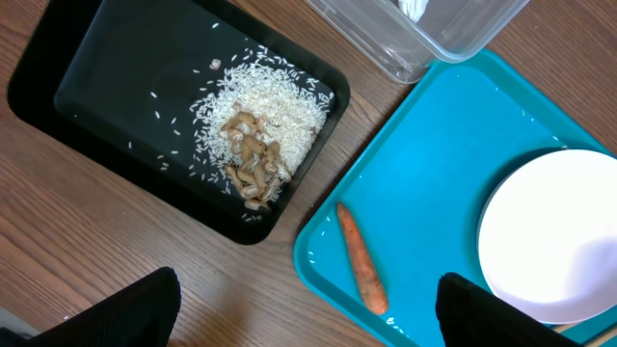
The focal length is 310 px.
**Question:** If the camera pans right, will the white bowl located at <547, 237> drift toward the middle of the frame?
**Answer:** yes

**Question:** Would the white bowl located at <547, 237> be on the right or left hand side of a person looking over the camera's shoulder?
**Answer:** right

